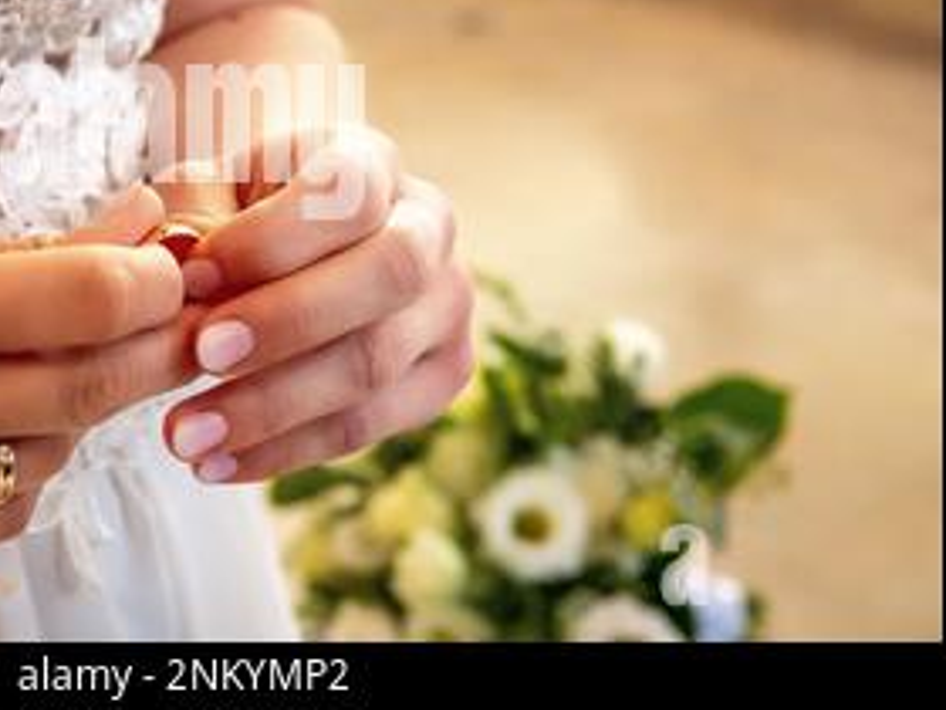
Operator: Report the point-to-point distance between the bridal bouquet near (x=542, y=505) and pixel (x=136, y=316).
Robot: 0.79 m.
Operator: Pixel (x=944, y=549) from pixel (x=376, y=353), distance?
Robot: 1.23 m.
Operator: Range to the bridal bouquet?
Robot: 1.76 m.
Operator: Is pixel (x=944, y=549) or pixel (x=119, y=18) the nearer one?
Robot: Pixel (x=119, y=18).
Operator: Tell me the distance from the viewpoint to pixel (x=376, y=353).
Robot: 1.12 m.
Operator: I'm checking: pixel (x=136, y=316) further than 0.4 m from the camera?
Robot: Yes.
